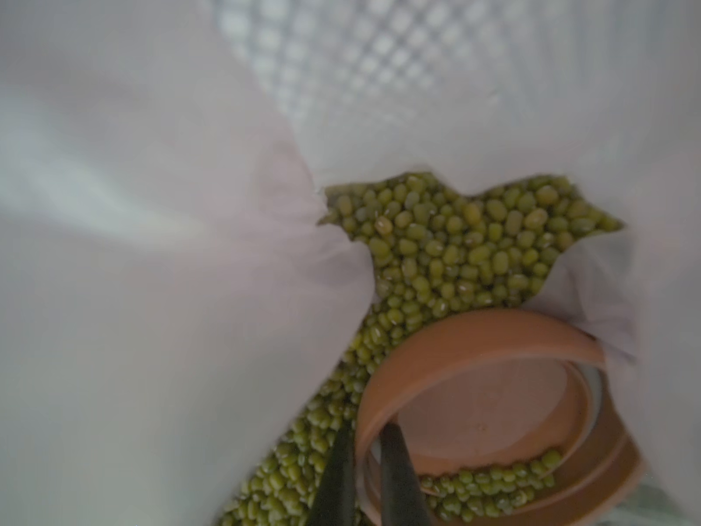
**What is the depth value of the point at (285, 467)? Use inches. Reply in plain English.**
The distance from the camera to the point at (285, 467) is 5.3 inches.

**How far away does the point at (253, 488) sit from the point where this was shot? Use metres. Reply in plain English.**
The point at (253, 488) appears at a camera distance of 0.140 metres.

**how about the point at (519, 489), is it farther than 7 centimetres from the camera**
yes

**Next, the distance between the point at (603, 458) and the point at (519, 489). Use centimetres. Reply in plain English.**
The 3D distance between the point at (603, 458) and the point at (519, 489) comes to 3.3 centimetres.

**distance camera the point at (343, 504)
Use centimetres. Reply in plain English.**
The camera sees the point at (343, 504) at a depth of 6.4 centimetres.

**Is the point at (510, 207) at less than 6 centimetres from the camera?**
no

